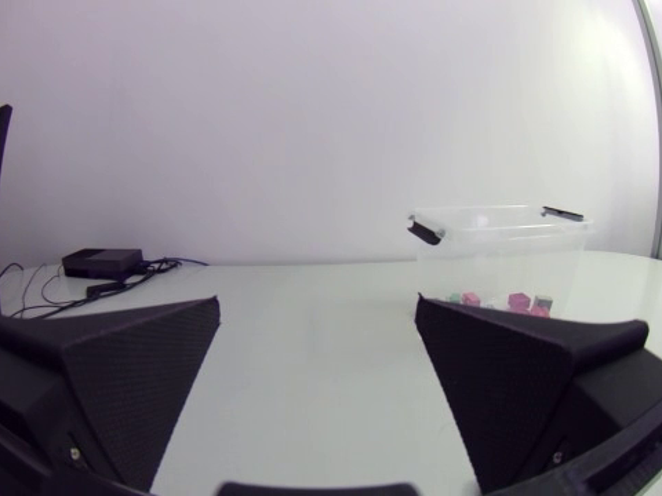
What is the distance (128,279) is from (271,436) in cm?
62.7

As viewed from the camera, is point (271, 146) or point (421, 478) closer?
point (421, 478)

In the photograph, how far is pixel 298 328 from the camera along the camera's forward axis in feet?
1.610

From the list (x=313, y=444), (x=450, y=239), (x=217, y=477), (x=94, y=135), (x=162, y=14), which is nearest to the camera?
(x=217, y=477)

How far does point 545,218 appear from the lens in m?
0.460

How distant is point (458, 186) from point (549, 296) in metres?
0.446

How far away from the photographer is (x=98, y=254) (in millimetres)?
711

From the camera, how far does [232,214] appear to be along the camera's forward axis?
77.5cm

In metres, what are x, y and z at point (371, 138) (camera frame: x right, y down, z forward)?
(0.102, -0.268, 0.731)

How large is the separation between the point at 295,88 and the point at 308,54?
0.319ft

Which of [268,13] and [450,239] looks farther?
[268,13]

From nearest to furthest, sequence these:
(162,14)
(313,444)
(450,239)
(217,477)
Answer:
(217,477) < (313,444) < (450,239) < (162,14)

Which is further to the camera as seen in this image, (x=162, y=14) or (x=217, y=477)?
(x=162, y=14)

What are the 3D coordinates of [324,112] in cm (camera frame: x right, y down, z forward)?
(-1.3, -32.9, 70.9)

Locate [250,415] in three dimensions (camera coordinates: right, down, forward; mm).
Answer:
(-85, 184, 298)

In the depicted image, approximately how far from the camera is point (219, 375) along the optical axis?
363mm

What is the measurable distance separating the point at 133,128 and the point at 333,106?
1.823 ft

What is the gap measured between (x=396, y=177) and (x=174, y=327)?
2.439 ft

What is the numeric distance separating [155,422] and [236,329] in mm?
443

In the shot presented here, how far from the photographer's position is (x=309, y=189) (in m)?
0.763

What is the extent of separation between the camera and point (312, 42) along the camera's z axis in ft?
2.145

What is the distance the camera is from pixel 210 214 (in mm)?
774

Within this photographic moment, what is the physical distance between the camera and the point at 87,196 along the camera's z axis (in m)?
0.740
